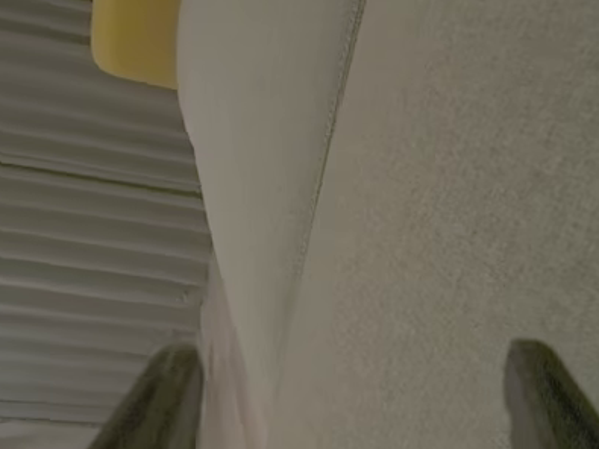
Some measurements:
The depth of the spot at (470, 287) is 20.6 centimeters.
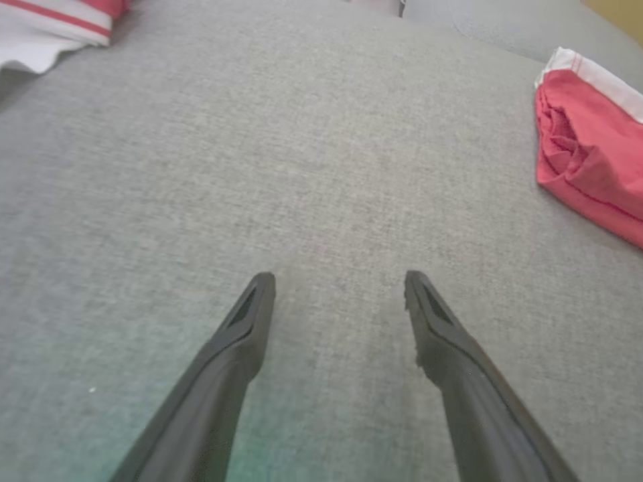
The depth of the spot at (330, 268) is 11.5 centimeters.
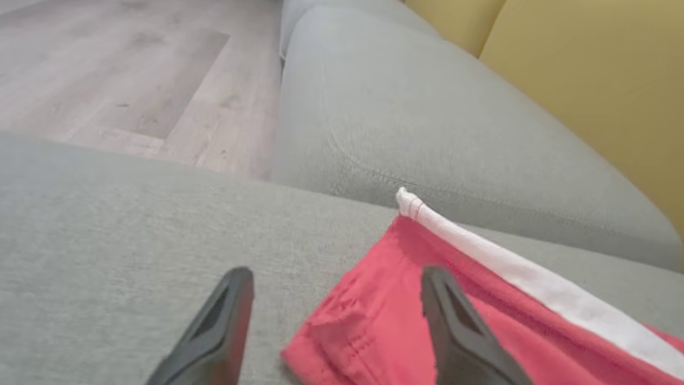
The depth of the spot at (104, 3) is 194.1 centimeters.
